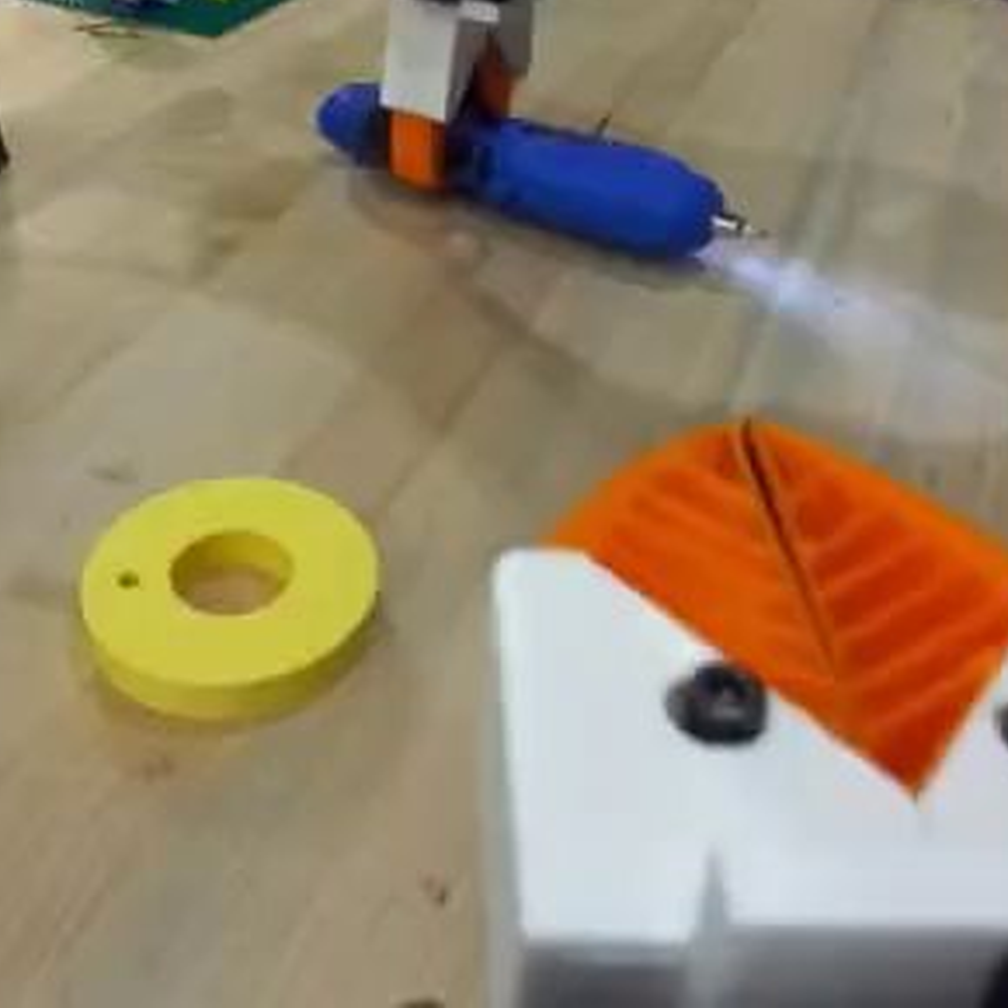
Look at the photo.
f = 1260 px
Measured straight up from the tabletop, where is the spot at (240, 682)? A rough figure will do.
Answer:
About 15 mm
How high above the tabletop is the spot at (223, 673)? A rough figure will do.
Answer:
About 16 mm
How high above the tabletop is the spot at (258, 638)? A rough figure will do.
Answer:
About 15 mm
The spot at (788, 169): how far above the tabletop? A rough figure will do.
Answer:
About 0 mm
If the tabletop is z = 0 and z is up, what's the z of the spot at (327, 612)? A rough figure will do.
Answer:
About 16 mm
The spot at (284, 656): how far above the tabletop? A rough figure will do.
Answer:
About 16 mm
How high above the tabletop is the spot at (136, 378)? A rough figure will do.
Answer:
About 0 mm
